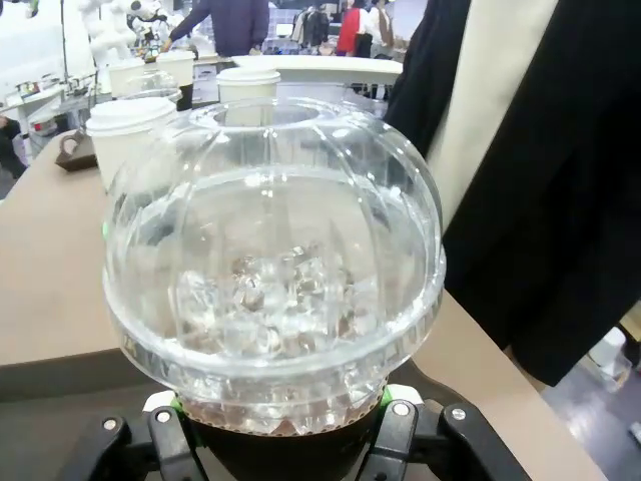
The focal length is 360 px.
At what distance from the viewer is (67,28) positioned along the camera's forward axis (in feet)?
5.821

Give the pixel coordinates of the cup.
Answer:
(275, 272)

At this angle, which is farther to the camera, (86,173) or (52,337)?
(86,173)

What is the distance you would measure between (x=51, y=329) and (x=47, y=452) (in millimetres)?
135

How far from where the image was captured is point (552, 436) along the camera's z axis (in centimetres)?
21.1

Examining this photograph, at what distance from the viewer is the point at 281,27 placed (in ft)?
19.986

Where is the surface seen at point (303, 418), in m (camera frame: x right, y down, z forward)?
(-0.004, 0.043, 0.086)

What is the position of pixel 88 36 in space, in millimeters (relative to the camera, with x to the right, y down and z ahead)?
(-1591, -1461, 1803)

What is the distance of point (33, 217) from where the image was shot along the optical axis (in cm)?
43.2

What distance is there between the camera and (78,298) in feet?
1.019

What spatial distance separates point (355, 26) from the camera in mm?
4888

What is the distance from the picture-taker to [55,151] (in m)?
0.670

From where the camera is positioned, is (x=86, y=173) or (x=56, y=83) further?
(x=56, y=83)

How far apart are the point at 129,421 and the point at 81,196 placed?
1.739ft

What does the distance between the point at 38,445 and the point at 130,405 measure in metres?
0.087

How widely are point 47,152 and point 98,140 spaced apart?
0.622 m

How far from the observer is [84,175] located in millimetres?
553

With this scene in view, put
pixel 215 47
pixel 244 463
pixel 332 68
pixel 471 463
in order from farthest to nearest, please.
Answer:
pixel 215 47, pixel 332 68, pixel 244 463, pixel 471 463
